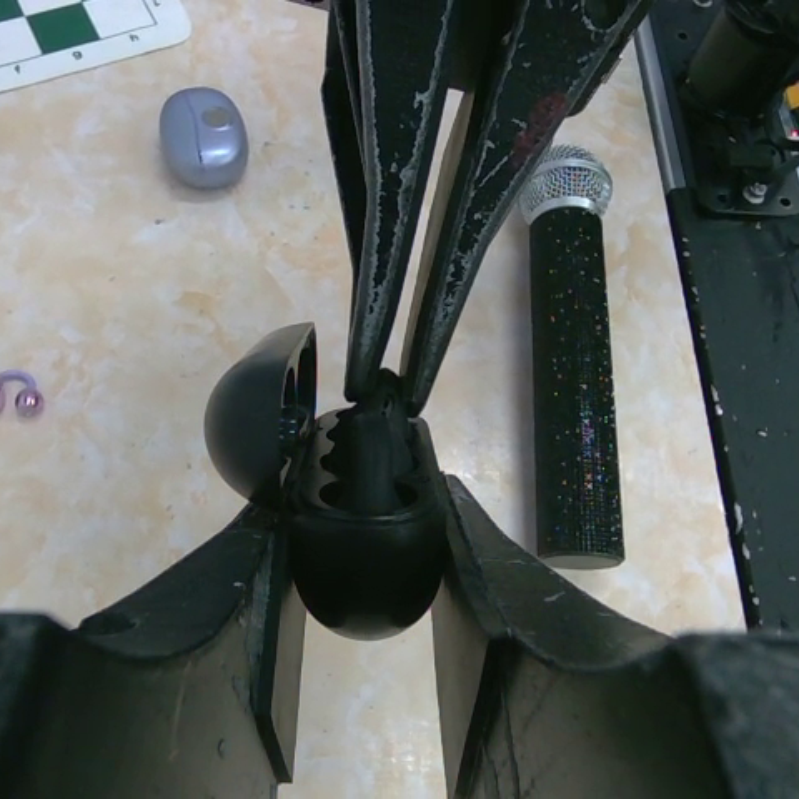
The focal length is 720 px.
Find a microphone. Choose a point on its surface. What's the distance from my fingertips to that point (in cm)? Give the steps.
Where the fingertips would meet: pixel (366, 493), depth: about 14.9 cm
Microphone: pixel (568, 187), depth: about 38.4 cm
Forward = object depth - fingertip depth = 38.4 - 14.9 = 23.5 cm
Right of the fingertips: about 10.8 cm
Down from the fingertips: about -13.3 cm
Total distance = sqrt(forward^2 + right^2 + down^2) = sqrt(23.5^2 + 10.8^2 + (-13.3)^2) = 29.1 cm
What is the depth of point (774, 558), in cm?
35.5
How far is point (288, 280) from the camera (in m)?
0.40
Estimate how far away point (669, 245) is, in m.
0.43
